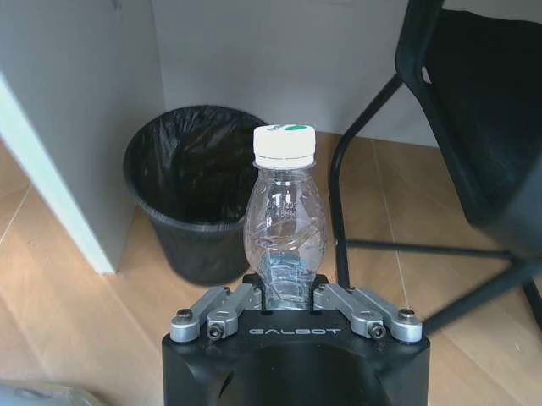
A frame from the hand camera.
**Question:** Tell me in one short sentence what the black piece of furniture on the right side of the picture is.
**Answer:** It is a chair.

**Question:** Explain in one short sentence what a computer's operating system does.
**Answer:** It manages the computer's hardware and lets other programs run.

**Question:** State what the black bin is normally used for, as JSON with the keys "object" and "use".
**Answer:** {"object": "bin", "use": "holding rubbish"}

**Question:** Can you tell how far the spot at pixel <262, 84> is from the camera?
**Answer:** Estimated at 85.7 cm.

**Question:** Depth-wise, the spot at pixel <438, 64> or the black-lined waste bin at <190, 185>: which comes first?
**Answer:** Pretty sure it's the spot at pixel <438, 64>.

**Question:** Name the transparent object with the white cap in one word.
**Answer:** Bottle

